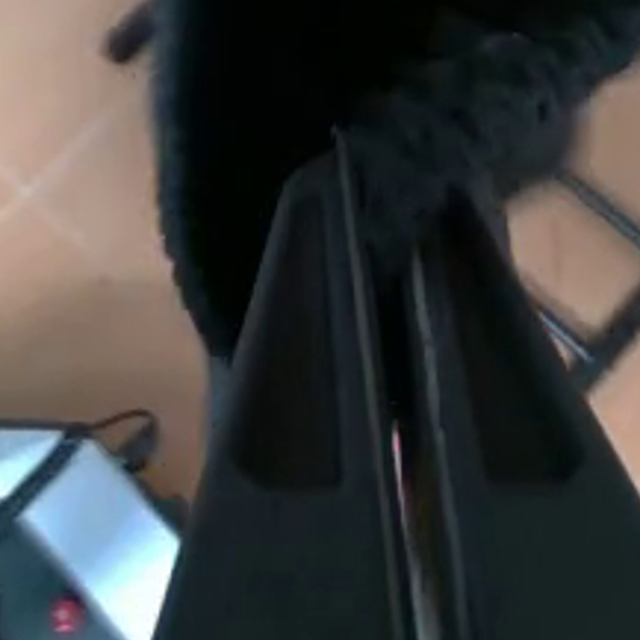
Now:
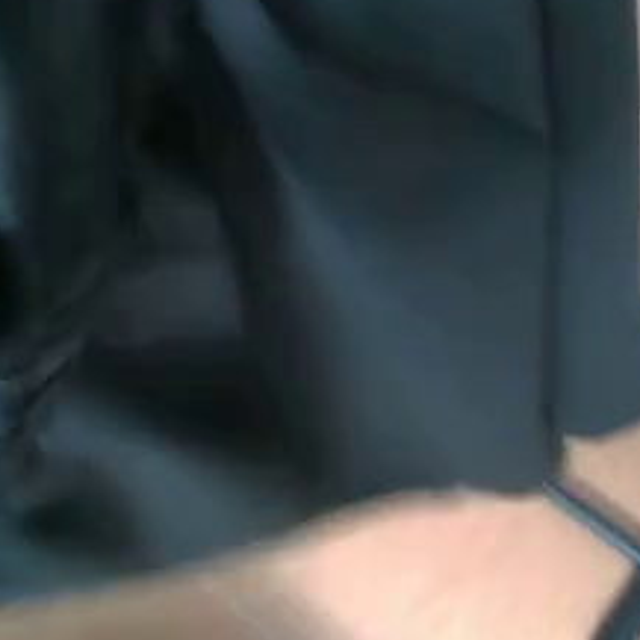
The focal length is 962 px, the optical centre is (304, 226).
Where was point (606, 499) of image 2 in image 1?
[555, 296]
